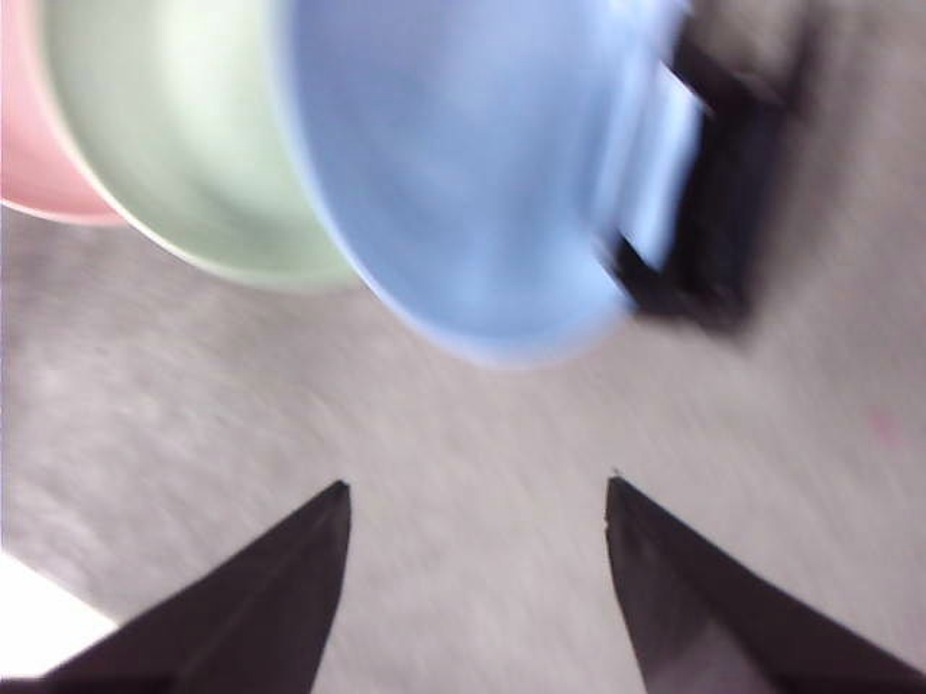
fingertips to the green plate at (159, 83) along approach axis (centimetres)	23
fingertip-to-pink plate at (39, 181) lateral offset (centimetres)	left: 24
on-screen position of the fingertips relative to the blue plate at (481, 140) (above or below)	below
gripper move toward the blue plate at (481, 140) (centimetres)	right: 0; up: 5; forward: 18
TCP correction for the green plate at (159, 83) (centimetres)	left: 15; up: 8
